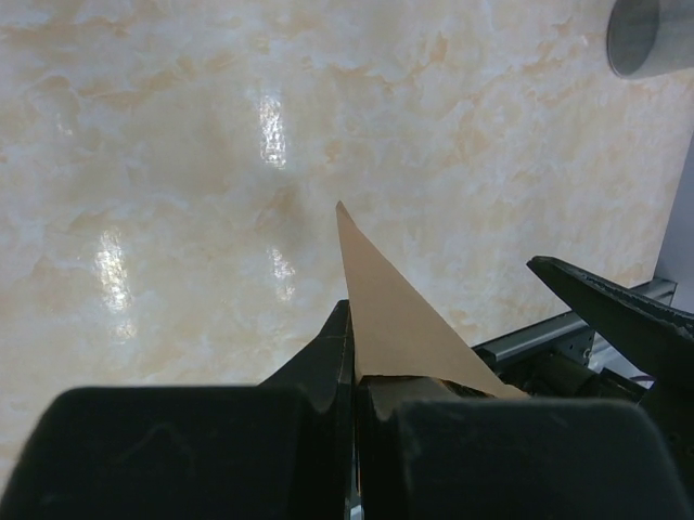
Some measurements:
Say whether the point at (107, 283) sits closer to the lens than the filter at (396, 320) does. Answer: No
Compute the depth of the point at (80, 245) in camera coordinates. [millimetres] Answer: Relative to the camera, the point at (80, 245) sits at a depth of 234 mm.
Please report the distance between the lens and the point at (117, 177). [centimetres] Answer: In camera coordinates, the point at (117, 177) has a depth of 23.3 cm.
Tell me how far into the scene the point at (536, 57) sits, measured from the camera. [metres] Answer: The point at (536, 57) appears at a camera distance of 0.361 m.
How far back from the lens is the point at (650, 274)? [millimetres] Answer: The range from the camera to the point at (650, 274) is 602 mm.
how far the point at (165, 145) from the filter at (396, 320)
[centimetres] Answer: As the crow flies, the point at (165, 145) to the filter at (396, 320) is 19.2 cm.
